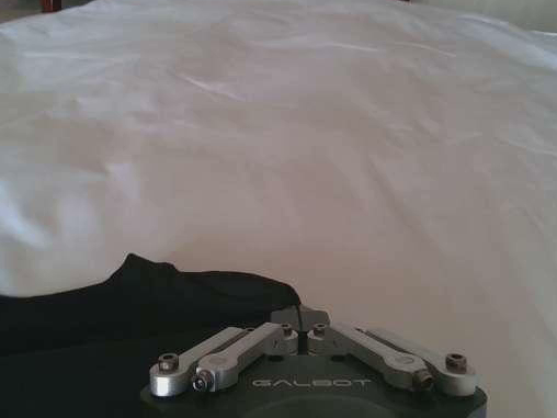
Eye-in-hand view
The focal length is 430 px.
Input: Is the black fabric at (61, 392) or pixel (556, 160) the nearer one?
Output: black fabric at (61, 392)
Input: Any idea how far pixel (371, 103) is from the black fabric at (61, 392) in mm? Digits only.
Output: 440
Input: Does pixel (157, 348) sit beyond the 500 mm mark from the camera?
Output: no
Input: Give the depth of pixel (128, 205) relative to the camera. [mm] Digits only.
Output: 323
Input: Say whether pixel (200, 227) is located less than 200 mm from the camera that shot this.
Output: no
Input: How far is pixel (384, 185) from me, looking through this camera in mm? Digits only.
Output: 383
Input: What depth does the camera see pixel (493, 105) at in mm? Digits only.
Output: 547
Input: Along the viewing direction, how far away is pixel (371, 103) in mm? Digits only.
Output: 523
